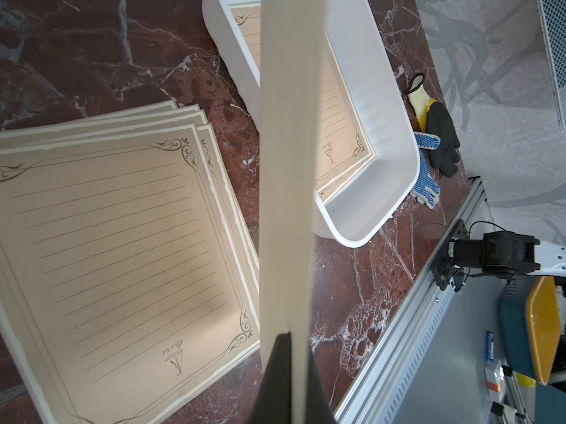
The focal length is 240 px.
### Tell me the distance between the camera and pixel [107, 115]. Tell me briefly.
230 mm.

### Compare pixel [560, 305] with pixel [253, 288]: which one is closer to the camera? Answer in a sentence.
Pretty sure it's pixel [253, 288].

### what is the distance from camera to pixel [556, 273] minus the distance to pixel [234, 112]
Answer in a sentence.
Pixel [556, 273] is 131 mm farther back.

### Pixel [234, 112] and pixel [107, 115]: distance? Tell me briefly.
Roughly 129 mm in a straight line.

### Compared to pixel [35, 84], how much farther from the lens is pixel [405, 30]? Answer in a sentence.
Pixel [405, 30] is farther by 339 mm.

